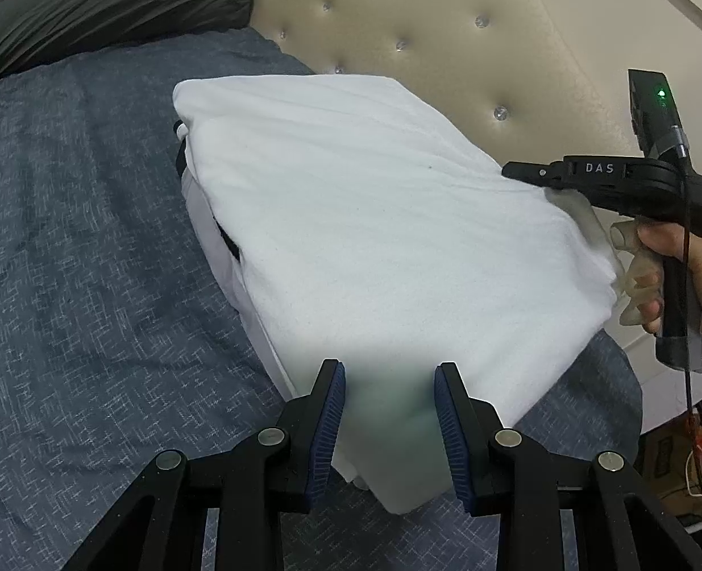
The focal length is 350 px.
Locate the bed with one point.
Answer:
[63, 260]

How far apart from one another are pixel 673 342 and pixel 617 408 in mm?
243

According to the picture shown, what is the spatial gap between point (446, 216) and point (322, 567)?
9.65 inches

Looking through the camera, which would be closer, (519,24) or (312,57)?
(519,24)

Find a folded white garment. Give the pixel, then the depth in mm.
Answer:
(387,243), 170 mm

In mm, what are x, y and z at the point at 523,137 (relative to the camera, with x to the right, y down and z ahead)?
(224, -195, 392)

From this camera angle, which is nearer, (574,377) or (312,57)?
(574,377)

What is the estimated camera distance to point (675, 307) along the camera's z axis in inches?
6.20

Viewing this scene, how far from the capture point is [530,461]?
6.3cm

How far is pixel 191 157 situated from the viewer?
0.188 m

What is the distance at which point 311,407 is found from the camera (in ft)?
0.297

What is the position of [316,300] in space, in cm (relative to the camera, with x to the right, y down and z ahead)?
(-1.4, 0.6, 13.9)

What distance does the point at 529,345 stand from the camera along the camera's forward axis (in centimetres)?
14.7

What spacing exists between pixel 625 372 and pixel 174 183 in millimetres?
630

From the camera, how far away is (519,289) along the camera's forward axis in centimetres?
16.9

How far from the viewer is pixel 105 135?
1.149ft

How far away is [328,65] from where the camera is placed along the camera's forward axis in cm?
55.0

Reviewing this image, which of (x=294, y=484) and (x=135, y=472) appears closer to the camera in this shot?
(x=294, y=484)

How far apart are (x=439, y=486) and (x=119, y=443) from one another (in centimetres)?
21.5
